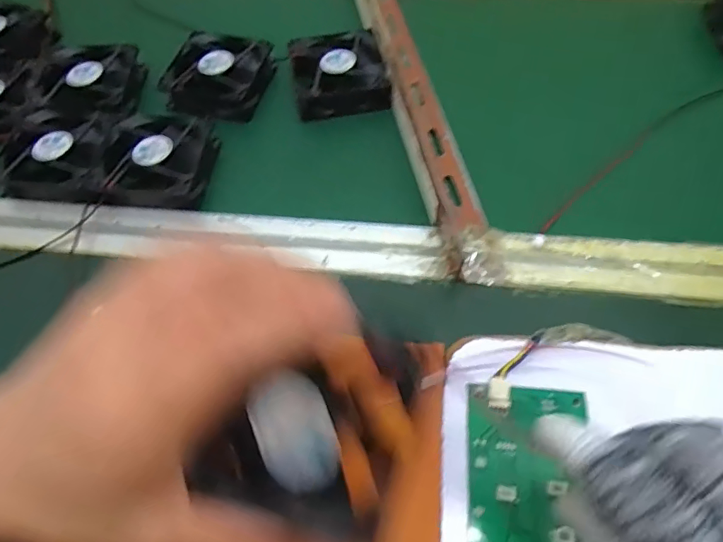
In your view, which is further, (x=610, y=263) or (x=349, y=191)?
(x=349, y=191)

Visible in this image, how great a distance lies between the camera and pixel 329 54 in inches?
17.52

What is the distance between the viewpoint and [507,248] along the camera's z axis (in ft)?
1.189

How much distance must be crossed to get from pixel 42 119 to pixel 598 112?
525 mm

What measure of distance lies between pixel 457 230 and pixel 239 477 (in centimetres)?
23.9

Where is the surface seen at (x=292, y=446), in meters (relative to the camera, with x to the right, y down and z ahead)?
(-0.024, 0.060, 0.174)

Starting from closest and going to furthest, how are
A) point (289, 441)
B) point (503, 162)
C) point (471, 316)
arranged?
point (289, 441) < point (471, 316) < point (503, 162)

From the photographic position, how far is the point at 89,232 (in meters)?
0.367

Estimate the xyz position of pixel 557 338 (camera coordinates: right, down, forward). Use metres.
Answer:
(0.116, 0.040, 0.305)

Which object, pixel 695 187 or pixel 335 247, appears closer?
pixel 335 247

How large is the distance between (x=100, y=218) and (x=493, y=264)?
28.5 cm

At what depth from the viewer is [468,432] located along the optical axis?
281 millimetres

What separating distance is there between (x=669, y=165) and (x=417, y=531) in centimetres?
45.8

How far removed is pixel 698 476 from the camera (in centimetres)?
15.8

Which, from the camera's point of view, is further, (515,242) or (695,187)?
(695,187)

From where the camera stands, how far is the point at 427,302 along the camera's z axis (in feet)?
1.164

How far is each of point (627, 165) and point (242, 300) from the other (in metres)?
0.508

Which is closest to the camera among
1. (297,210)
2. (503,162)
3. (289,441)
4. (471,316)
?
(289,441)

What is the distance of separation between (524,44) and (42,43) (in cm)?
47.6

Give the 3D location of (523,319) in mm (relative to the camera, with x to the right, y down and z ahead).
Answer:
(109, 33, 348)

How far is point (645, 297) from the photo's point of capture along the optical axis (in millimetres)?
346

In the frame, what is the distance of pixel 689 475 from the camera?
0.160 m

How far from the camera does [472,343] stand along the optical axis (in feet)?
1.015
